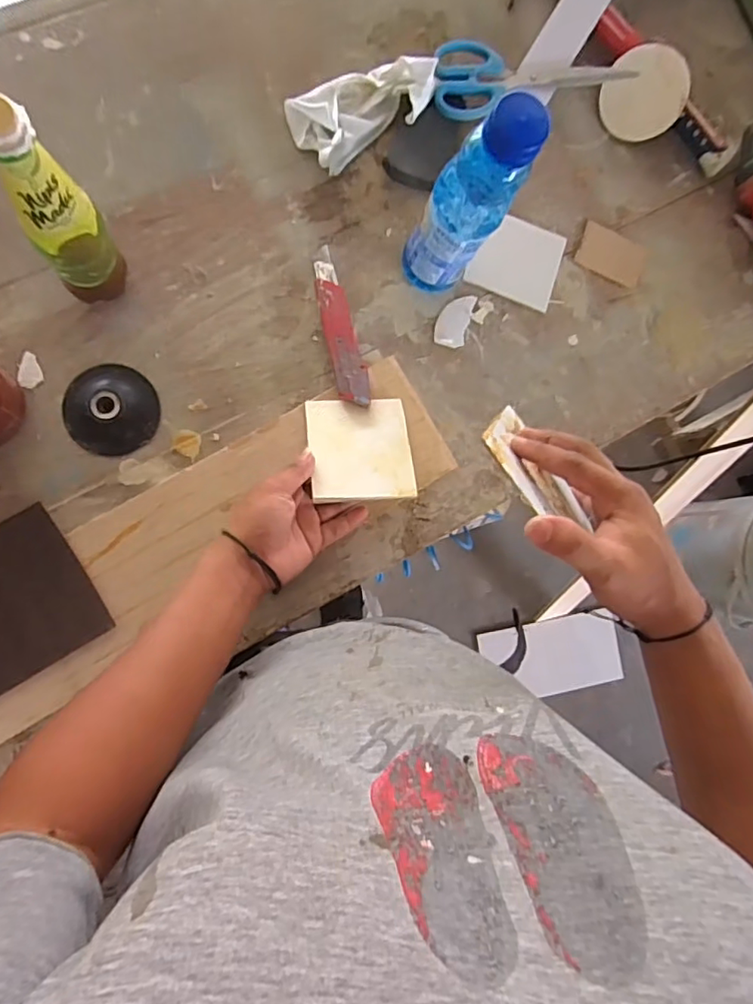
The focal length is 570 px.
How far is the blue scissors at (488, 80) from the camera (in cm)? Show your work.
Edges: (434, 76), (637, 76)
Real size parallel to the image plane ≈ 20.7 cm
Size in the image = 637 - 434 = 203 px
Distance = focal length * real size / size in the image = 570 * 20.7 / 203 = 58.1 cm
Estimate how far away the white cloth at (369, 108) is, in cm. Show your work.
Edges: (287, 126), (437, 61)
Real size parallel to the image plane ≈ 16.1 cm
Size in the image = sqrt((437 - 287)^2 + (126 - 61)^2) = 163 px
Distance = focal length * real size / size in the image = 570 * 16.1 / 163 = 56.3 cm
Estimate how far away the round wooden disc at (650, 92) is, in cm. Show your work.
Edges: (644, 43), (644, 142)
Real size parallel to the image plane ≈ 10.4 cm
Size in the image = 142 - 43 = 99 px
Distance = focal length * real size / size in the image = 570 * 10.4 / 99 = 59.9 cm
